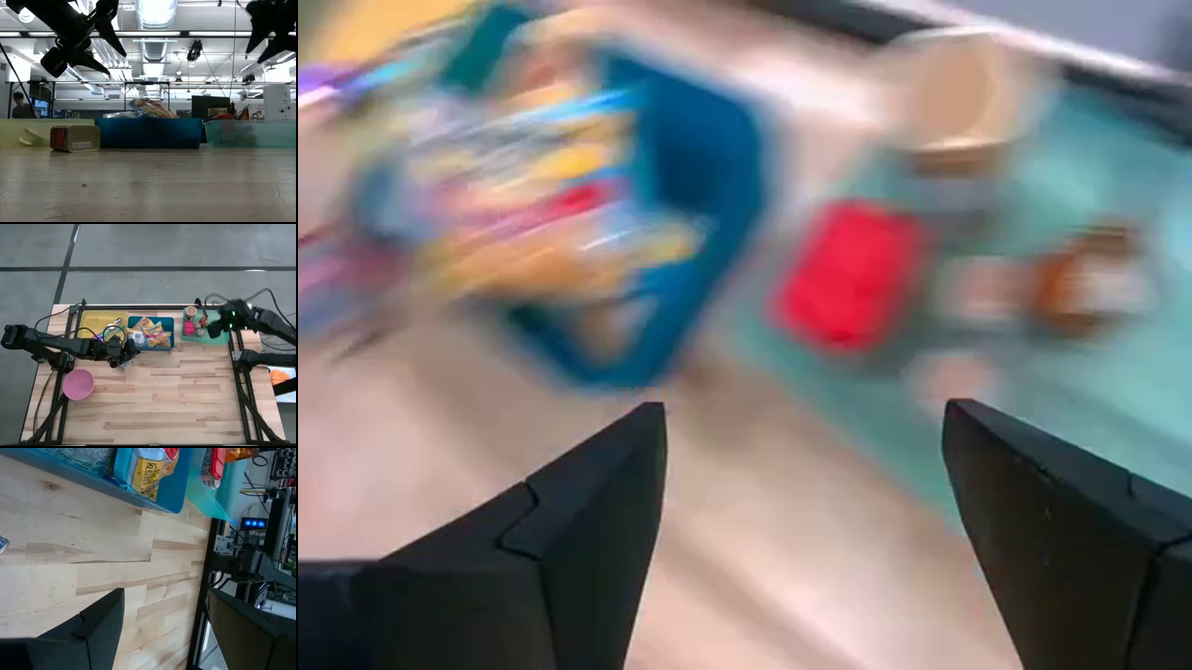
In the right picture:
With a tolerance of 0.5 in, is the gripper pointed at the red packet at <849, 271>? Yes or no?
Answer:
no
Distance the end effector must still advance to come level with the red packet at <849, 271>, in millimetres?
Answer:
roughly 161 mm
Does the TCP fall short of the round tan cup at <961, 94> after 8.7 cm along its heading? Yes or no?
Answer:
yes
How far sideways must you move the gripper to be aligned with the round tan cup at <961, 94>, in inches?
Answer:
3 in to the right
